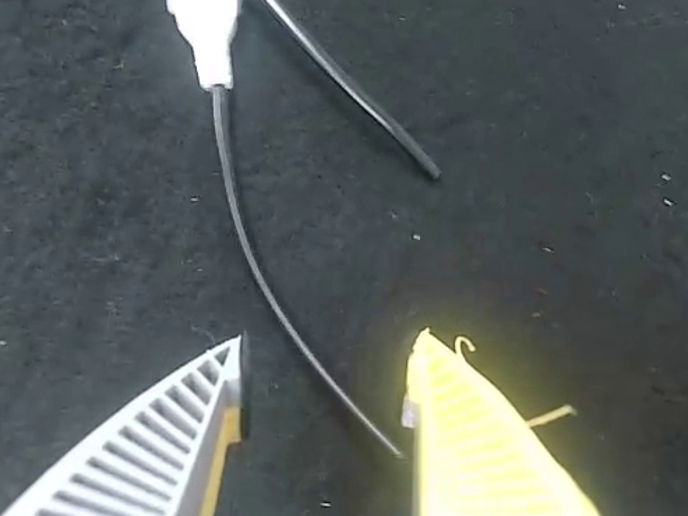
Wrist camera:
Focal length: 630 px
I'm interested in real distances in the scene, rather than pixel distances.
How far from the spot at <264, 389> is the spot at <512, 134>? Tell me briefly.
Roughly 124 mm.

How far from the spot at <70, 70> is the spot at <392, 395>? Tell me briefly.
Roughly 139 mm.

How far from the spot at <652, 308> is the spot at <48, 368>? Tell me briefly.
Roughly 180 mm.

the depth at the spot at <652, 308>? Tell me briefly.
Roughly 208 mm.

